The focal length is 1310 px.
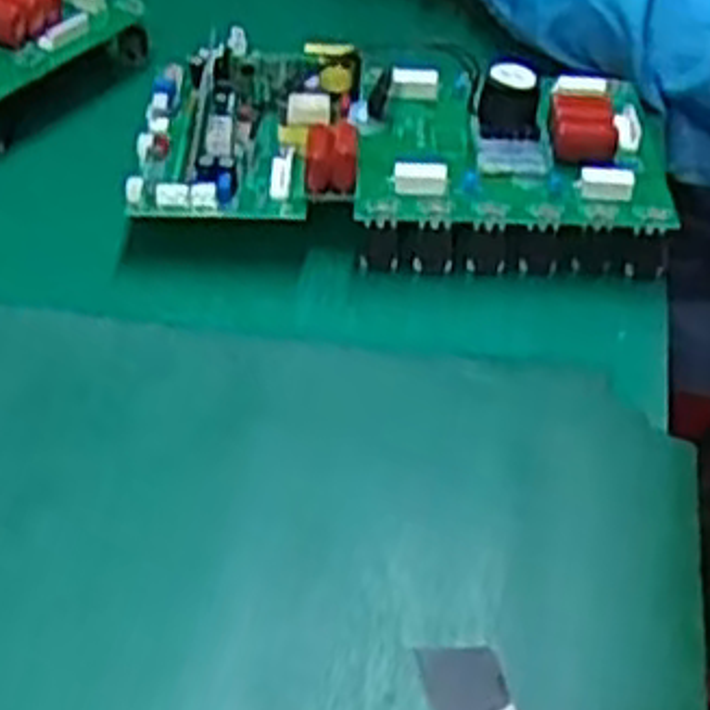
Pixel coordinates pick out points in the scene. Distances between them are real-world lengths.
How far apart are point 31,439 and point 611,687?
219mm

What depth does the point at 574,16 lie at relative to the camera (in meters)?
0.662

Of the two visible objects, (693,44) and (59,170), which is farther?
(693,44)

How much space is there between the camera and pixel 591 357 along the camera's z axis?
51.3 cm

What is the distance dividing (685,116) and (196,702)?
420 millimetres

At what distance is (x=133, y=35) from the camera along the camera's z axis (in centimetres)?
65.9

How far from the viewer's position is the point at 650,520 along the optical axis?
0.448 metres

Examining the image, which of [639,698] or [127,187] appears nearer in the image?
[639,698]

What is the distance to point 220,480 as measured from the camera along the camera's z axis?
0.459 metres

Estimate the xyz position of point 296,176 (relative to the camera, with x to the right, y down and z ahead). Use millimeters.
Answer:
(-24, -73, 545)

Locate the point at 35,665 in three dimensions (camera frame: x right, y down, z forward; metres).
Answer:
(-0.095, 0.093, 0.392)

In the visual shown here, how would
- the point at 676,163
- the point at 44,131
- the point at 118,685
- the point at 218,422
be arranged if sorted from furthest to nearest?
the point at 676,163 > the point at 44,131 > the point at 218,422 > the point at 118,685

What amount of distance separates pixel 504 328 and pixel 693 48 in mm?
217

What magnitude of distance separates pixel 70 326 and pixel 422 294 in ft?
0.468

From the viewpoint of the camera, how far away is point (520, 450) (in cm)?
47.8

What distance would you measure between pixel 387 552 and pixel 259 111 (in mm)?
234

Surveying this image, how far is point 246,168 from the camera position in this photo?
0.552 meters

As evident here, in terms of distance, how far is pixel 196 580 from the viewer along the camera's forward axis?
42.4cm

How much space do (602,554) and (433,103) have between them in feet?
0.814

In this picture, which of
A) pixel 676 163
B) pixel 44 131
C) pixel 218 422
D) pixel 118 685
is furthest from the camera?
pixel 676 163

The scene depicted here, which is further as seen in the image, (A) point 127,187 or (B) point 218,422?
(A) point 127,187

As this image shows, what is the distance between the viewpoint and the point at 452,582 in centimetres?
42.1

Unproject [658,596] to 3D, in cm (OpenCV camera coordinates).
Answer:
(10.0, 8.0, 42.4)
